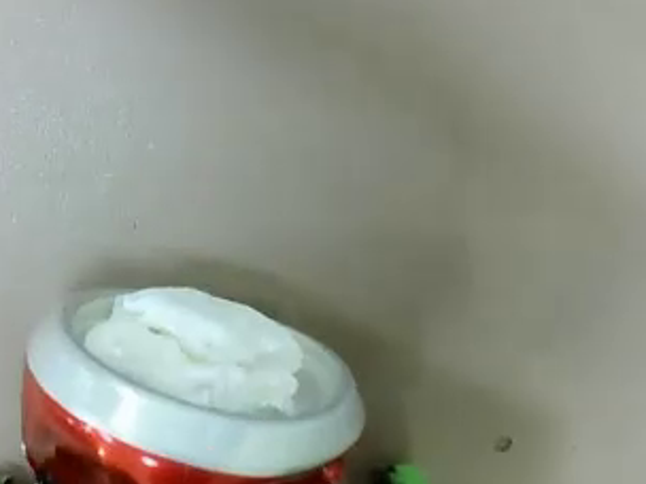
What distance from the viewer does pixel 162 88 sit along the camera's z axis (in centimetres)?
12.3

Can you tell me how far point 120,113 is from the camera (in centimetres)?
12.3

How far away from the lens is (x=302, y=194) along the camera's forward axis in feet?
0.431

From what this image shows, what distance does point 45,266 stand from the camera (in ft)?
0.416

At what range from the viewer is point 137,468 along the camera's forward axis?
0.095 metres

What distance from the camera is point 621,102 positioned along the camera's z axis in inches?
5.44

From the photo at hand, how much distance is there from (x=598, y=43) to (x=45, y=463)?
0.394 ft

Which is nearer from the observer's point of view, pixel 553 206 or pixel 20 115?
pixel 20 115

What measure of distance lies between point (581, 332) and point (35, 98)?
4.45 inches

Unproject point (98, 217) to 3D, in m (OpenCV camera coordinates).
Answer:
(-0.038, -0.004, 0.126)

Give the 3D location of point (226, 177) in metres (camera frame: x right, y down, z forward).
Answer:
(-0.016, -0.011, 0.128)

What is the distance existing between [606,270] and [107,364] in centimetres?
9.8

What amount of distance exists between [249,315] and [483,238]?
0.049 meters

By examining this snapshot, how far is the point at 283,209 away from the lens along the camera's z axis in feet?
0.432

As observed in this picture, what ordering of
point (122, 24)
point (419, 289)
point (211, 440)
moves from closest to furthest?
point (211, 440)
point (122, 24)
point (419, 289)

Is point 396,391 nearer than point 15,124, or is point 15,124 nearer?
point 15,124

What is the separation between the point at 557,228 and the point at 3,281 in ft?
0.339

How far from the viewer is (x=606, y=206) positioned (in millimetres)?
143

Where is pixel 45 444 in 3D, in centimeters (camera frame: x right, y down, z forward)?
(-3.9, 3.0, 10.2)

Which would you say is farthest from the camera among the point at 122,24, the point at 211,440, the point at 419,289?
the point at 419,289

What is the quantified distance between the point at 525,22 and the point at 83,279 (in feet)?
0.300

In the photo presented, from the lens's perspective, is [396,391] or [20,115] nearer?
[20,115]

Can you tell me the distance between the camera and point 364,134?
0.131 meters
